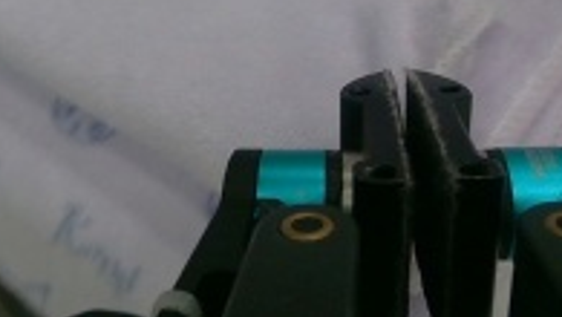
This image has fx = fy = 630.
### depth of the spot at pixel <38, 82>
Options: 15 centimeters | 33 centimeters
15 centimeters

### please estimate depth for the spot at pixel <105, 229>
Options: 20 centimeters | 8 centimeters | 13 centimeters
13 centimeters

### I'd like the distance from the camera to the spot at pixel <306, 47>.
Options: 13 centimeters | 19 centimeters
13 centimeters

### Out of the spot at pixel <1, 119> and the spot at pixel <523, 194>, which is closer in?
Options: the spot at pixel <1, 119> | the spot at pixel <523, 194>
the spot at pixel <523, 194>

